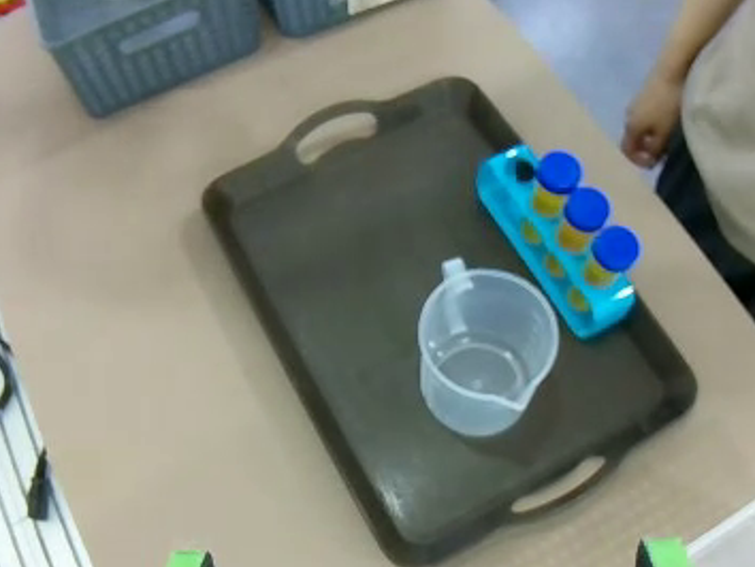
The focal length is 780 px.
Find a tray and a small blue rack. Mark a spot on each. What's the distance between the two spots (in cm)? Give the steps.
Tray: pixel (340, 237), depth ≈ 68.3 cm
Small blue rack: pixel (506, 195), depth ≈ 64.2 cm
Gap across the image ≈ 14.7 cm
Depth gap = 68.3 - 64.2 = 4.1 cm
Total distance = √(gap across the image² + depth gap²) = √(14.7² + 4.1²) = 15.3 cm
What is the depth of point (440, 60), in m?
0.770
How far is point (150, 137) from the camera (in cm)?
73.6
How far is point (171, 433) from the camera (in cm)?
61.8
